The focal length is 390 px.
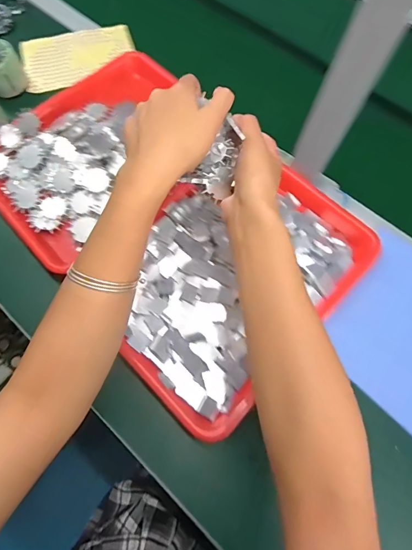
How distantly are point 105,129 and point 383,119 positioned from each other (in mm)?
513

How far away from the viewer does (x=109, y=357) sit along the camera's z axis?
13.71 inches

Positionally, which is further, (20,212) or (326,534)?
(20,212)

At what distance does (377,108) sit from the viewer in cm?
70.7

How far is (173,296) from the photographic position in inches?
19.02

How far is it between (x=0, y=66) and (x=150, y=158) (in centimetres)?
39.4

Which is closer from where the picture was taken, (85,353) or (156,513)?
(85,353)

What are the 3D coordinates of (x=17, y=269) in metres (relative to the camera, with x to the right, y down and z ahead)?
(-0.314, -0.010, 0.624)

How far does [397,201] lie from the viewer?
2.362 ft

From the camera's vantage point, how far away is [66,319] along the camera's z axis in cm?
32.9

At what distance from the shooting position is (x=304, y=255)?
0.50 m

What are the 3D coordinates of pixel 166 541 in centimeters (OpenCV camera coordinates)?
(-4.9, 30.6, 48.2)

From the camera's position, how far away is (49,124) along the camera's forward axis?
549 millimetres

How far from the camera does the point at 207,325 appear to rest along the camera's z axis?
476 millimetres

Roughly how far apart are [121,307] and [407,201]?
587 mm

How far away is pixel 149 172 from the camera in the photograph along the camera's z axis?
320mm

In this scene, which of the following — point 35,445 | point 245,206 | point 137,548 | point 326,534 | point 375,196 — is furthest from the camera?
point 375,196

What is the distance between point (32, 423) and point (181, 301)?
8.83 inches

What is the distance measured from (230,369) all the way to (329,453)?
7.29 inches

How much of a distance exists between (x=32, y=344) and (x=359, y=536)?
27.4cm

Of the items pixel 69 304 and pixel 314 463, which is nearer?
pixel 314 463

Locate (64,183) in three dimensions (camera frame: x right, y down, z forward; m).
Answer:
(-0.193, -0.125, 0.505)

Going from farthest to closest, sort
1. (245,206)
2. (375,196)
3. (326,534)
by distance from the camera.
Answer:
(375,196), (245,206), (326,534)
